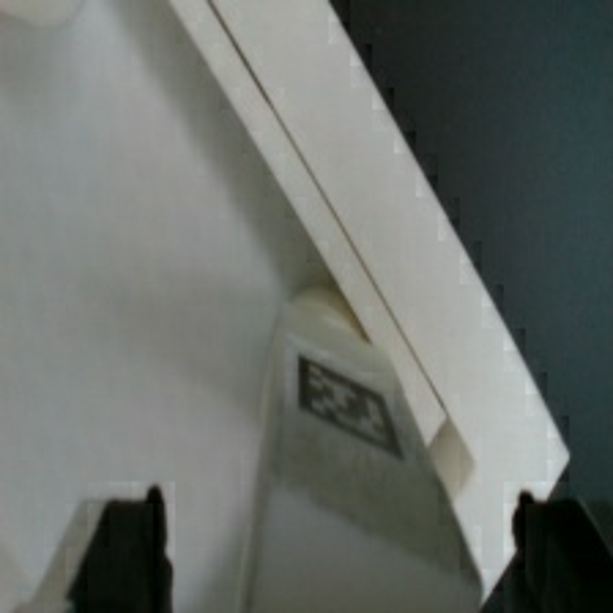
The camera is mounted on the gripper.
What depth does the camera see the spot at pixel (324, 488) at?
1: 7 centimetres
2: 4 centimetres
1
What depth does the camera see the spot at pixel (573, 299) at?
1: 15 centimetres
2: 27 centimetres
1
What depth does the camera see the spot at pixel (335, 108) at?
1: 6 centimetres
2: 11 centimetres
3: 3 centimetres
2
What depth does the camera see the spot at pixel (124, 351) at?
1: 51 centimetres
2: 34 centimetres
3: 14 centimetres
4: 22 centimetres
3
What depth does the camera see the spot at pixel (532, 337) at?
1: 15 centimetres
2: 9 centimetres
1
